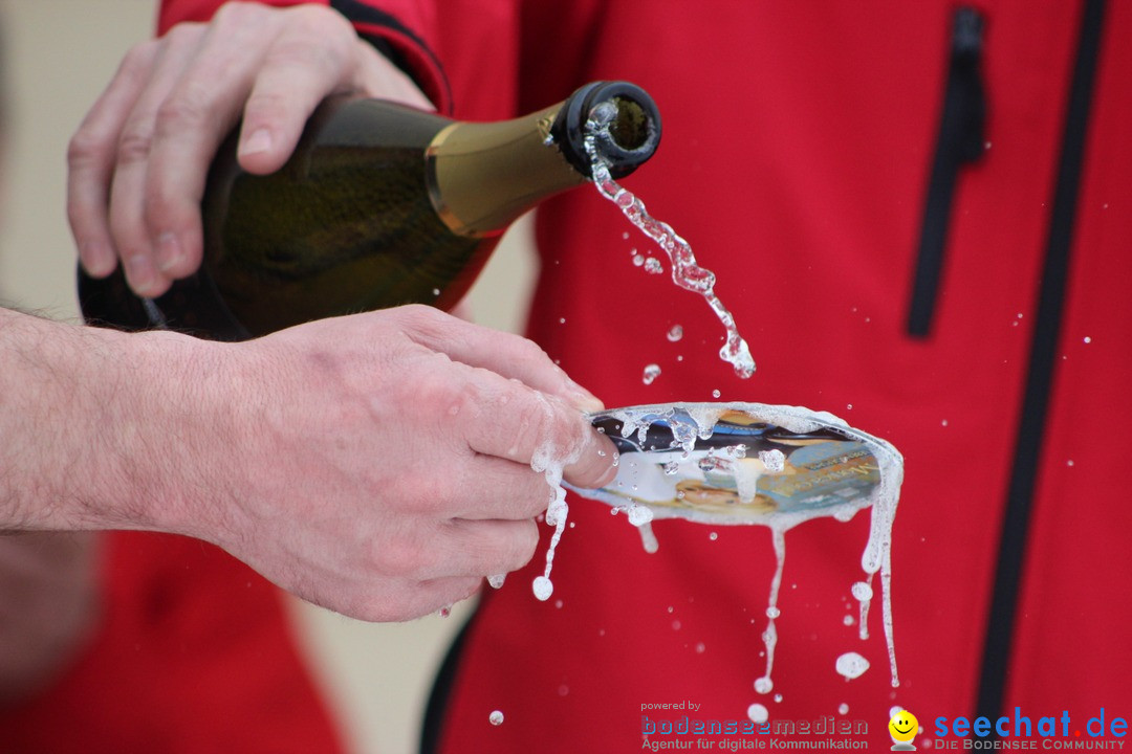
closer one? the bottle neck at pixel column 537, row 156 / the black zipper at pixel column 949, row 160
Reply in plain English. Looks like the bottle neck.
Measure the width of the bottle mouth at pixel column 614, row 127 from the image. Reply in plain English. I'd say 3 cm.
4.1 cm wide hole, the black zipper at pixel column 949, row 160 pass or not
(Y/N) Y
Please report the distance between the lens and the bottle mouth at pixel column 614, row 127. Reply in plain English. Maybe 48 cm.
